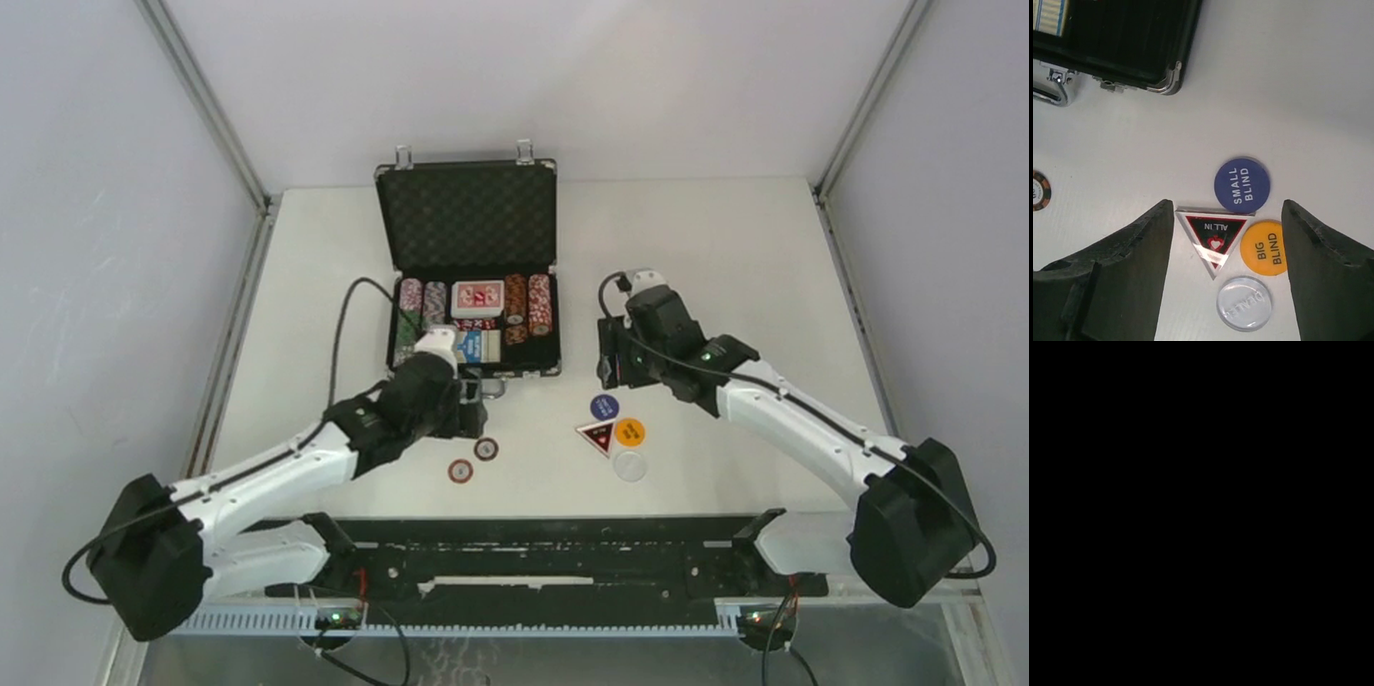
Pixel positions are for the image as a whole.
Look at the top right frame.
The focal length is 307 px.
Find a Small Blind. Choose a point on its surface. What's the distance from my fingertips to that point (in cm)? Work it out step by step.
Where the fingertips would meet: at (1227, 205), depth ≈ 14.9 cm
Small Blind: at (1242, 185), depth ≈ 26.0 cm
Ahead = object depth - fingertip depth = 26.0 - 14.9 = 11.1 cm
Right of the fingertips ≈ 1.1 cm
Down from the fingertips ≈ -0.5 cm
Total distance = √(ahead² + right² + down²) = √(11.1² + 1.1² + (-0.5)²) = 11.2 cm
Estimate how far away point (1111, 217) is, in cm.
28.9
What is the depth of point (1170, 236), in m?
0.139
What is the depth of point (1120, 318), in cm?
7.4
